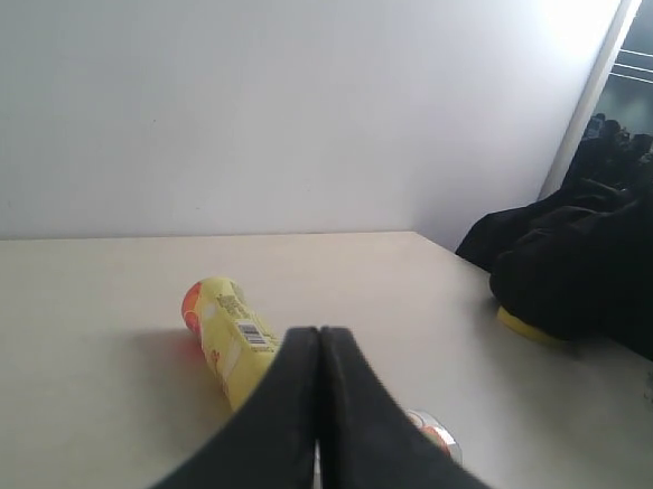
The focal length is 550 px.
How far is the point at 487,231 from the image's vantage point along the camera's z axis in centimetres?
106.8

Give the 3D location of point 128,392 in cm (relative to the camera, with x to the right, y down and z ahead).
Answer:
(-16.4, 12.2, 46.3)

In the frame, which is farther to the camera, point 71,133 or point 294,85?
point 294,85

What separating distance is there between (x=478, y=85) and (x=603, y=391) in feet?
1.99

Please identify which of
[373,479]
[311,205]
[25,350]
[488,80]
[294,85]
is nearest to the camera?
[373,479]

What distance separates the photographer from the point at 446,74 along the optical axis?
0.99 meters

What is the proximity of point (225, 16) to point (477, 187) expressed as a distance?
732 mm

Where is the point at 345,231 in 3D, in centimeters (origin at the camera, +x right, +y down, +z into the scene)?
(3.5, -2.5, 102.4)

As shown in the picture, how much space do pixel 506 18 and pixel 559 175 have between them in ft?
1.65

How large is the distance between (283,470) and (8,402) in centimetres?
42.9

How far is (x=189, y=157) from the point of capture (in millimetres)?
755

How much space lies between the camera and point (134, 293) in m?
0.61

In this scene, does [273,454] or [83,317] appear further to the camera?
[83,317]

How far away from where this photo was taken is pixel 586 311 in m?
0.80

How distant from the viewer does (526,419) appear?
0.60 meters

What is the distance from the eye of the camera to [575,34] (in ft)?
3.89

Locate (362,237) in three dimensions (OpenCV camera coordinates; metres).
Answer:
(0.067, -0.013, 1.032)

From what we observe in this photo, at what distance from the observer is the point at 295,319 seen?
659 millimetres

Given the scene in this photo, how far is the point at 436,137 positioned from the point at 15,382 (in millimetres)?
833

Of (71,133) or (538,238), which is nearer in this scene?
(71,133)

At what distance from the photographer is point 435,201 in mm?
1162

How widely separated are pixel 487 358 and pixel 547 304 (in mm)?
148

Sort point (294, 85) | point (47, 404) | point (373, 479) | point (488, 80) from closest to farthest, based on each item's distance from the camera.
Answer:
1. point (373, 479)
2. point (47, 404)
3. point (294, 85)
4. point (488, 80)
